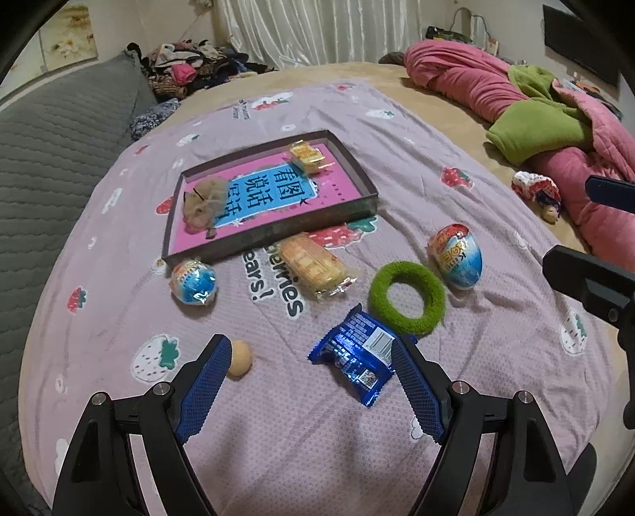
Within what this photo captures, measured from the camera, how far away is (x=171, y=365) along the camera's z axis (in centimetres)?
22.4

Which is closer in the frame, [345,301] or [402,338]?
[402,338]

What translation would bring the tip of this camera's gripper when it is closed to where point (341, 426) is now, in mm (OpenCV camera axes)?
(23, 93, 43)

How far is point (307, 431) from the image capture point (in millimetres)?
175

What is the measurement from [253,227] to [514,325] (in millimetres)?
329

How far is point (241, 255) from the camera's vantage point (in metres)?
0.316

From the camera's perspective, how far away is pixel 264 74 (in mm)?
1136

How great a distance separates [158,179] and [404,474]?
0.663 metres

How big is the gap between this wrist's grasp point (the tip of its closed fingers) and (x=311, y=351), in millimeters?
98

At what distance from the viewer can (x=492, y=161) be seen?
394 mm

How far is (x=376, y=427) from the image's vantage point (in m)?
0.169

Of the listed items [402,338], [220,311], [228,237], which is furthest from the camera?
[228,237]

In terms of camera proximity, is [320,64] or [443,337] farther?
[320,64]

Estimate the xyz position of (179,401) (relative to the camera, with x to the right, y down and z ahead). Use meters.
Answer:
(-0.046, 0.044, 0.067)

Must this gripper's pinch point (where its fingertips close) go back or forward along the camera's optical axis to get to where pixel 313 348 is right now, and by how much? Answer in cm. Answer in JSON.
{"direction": "forward", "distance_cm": 8.7}

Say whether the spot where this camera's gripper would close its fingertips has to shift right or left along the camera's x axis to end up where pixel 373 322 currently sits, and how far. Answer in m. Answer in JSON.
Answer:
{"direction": "right", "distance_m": 0.052}

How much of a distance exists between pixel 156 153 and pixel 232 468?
2.529 feet

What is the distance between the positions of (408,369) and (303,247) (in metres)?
0.191

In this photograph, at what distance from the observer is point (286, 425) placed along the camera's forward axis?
7.11 inches

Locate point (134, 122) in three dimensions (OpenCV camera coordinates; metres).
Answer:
(-0.925, -0.776, 0.831)

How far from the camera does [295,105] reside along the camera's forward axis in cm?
59.2

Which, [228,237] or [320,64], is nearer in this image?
[228,237]

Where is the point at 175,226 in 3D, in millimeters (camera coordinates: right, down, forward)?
(-222, -73, 345)

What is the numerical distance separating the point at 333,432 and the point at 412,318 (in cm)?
13.0

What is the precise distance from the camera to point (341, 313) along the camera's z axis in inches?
9.38

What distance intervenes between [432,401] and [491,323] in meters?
0.198

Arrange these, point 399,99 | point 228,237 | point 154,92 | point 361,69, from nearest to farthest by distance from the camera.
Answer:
point 228,237 → point 399,99 → point 361,69 → point 154,92
